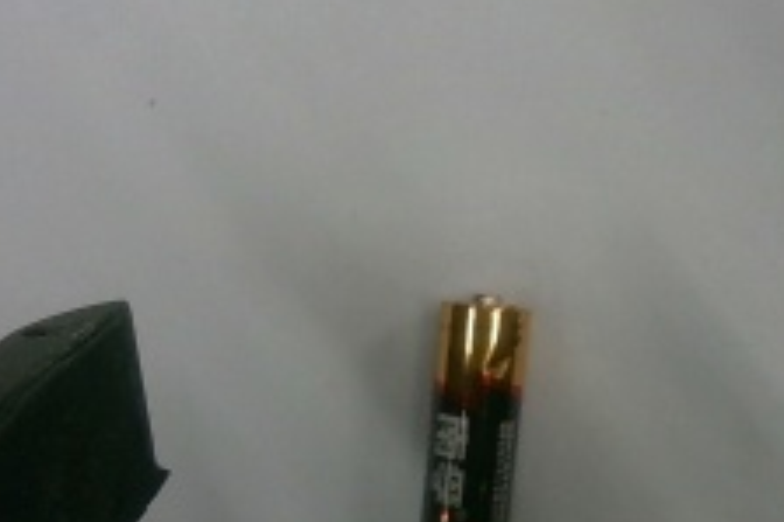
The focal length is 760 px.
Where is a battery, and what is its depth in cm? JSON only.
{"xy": [470, 460], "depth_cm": 11.6}
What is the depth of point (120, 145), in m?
0.125
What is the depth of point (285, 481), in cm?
12.8
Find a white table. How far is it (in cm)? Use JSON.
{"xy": [691, 117], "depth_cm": 12.3}
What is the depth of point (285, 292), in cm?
12.6
